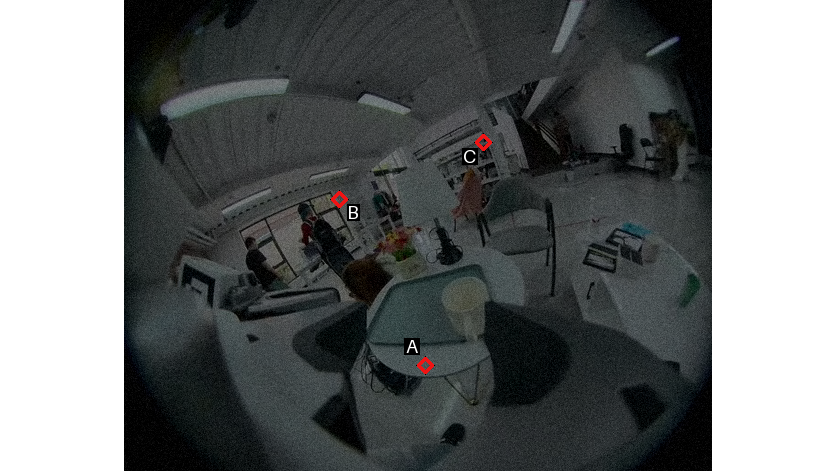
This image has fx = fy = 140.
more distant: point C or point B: point B
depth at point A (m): 0.2
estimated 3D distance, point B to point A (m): 5.4
